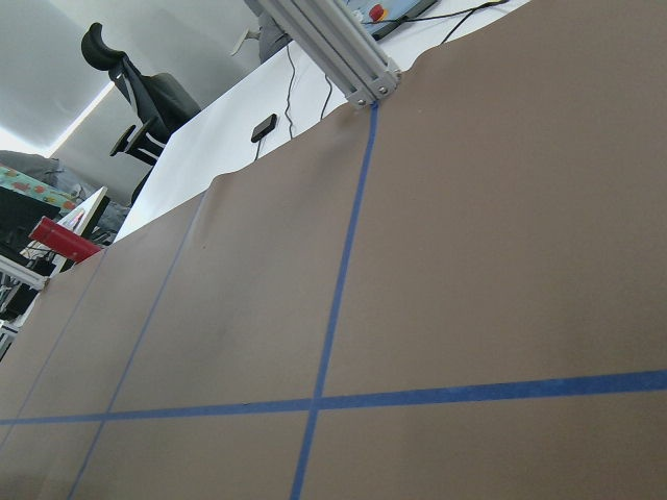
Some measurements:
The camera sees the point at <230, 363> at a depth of 51.1 centimeters.
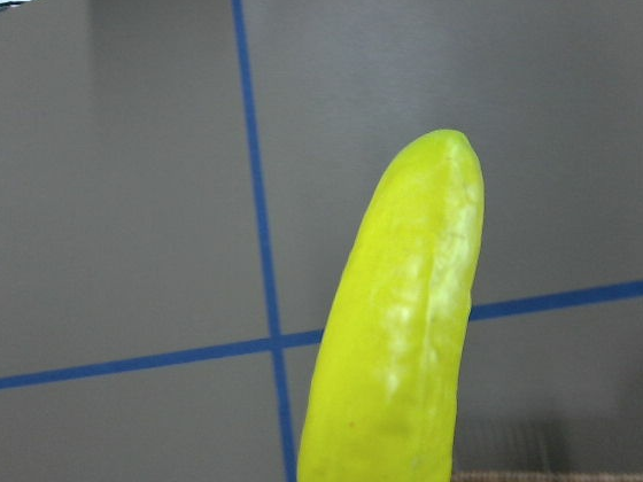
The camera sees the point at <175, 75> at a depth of 50.2 centimeters.
